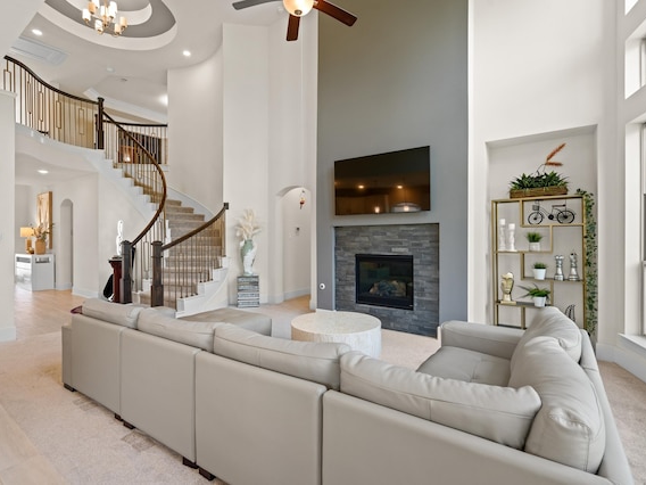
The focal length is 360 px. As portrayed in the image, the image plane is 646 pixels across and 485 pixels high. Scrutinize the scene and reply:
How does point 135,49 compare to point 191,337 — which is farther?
point 135,49

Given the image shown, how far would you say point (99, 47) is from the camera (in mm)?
7142

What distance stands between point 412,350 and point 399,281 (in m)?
1.23

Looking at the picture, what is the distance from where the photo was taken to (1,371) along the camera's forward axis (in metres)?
3.32

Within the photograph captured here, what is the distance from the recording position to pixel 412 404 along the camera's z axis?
4.10ft

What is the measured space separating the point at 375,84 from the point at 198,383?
15.7 ft

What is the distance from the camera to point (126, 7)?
6.74 meters

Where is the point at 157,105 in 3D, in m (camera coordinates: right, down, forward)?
(-4.91, -4.06, 10.47)

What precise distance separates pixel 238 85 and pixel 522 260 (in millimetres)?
5669

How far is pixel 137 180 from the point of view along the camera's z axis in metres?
7.64

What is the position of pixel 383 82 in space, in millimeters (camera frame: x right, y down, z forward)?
(875, -2309, 5171)

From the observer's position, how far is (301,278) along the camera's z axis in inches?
310

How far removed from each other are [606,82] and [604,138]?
0.58m

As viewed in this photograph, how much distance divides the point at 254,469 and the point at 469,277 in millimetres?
3646

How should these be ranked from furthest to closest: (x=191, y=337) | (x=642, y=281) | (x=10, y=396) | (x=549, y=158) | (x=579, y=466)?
1. (x=549, y=158)
2. (x=642, y=281)
3. (x=10, y=396)
4. (x=191, y=337)
5. (x=579, y=466)

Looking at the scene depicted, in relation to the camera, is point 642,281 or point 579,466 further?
point 642,281

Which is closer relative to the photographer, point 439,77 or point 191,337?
point 191,337

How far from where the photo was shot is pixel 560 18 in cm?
403

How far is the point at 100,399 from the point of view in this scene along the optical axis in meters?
2.53

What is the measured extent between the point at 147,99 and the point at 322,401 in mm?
11072

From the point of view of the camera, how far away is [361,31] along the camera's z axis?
17.7 ft

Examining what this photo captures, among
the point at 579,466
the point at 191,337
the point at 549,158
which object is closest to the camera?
the point at 579,466

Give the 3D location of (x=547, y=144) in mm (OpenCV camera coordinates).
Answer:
(2699, -1183, 4344)
